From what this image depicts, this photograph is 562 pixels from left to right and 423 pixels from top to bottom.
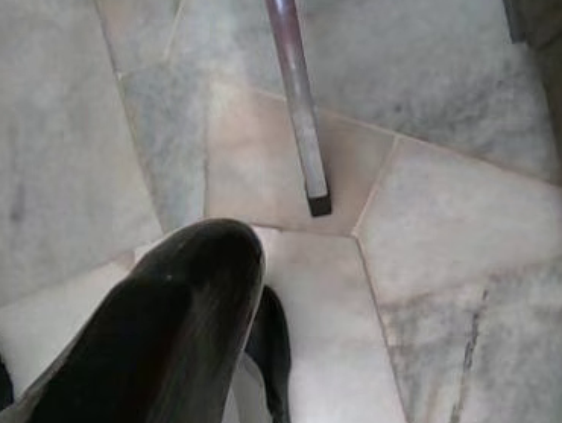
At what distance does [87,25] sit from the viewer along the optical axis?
63.9 cm

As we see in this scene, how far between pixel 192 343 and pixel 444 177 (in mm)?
553

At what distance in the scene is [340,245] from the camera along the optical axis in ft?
1.98

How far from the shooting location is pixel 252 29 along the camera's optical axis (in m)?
0.62

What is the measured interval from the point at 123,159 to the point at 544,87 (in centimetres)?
42.5

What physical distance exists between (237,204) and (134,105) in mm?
142

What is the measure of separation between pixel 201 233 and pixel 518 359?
0.57m

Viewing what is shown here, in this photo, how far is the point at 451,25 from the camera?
1.956 feet

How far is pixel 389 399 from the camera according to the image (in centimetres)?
59.7

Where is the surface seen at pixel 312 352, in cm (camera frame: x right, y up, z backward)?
(3.2, -14.0, -60.4)

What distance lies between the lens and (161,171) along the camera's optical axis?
62.9cm

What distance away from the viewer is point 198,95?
0.62 meters

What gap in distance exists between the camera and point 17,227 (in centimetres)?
64.5

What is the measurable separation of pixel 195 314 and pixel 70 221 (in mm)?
601

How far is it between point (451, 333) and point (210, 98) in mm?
335

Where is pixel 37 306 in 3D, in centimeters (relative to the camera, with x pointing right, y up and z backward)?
(-24.2, -9.6, -64.3)

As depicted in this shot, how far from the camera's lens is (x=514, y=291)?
587 mm

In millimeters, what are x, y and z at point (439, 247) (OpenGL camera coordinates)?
(158, -36, -594)
